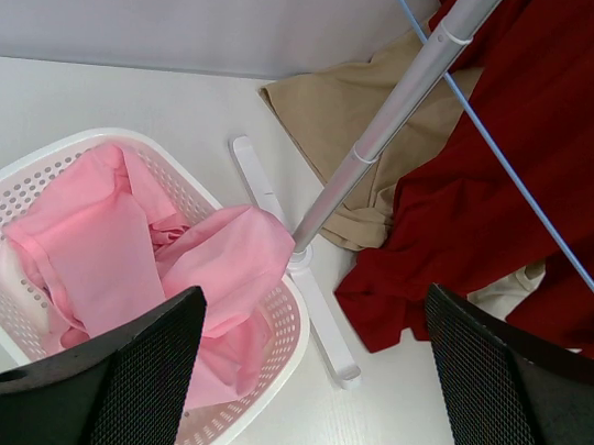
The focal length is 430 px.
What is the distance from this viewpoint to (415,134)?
26.86 inches

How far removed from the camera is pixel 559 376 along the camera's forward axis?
6.8 cm

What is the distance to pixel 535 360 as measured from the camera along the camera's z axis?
78 millimetres

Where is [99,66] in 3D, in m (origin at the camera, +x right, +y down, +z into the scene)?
(-0.284, -0.224, 0.639)

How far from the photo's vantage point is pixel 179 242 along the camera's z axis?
501 mm

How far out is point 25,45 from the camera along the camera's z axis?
0.606 meters

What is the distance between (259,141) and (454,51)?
422 mm

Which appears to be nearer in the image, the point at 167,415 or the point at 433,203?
the point at 167,415

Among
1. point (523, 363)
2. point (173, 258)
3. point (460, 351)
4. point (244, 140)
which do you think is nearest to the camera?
point (523, 363)

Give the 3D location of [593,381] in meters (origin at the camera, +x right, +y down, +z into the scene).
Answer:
(0.046, 0.025, 0.063)

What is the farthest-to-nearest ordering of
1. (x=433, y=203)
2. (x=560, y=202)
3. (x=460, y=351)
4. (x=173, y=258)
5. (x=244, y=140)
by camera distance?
(x=244, y=140) > (x=433, y=203) > (x=173, y=258) > (x=560, y=202) > (x=460, y=351)

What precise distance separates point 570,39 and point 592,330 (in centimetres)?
29.7

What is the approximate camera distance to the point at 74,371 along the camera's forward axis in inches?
3.04

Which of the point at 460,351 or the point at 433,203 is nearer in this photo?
the point at 460,351

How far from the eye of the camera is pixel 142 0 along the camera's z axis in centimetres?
56.8

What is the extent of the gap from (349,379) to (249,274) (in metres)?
0.183

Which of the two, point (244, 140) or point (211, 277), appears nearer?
point (211, 277)

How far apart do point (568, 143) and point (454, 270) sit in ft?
0.657

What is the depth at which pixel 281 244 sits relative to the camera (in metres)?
0.477

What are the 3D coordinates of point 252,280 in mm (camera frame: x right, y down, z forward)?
(-46, 61, 452)

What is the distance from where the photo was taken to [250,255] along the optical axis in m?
0.463

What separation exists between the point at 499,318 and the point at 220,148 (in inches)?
18.65

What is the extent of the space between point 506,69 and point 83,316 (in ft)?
1.770
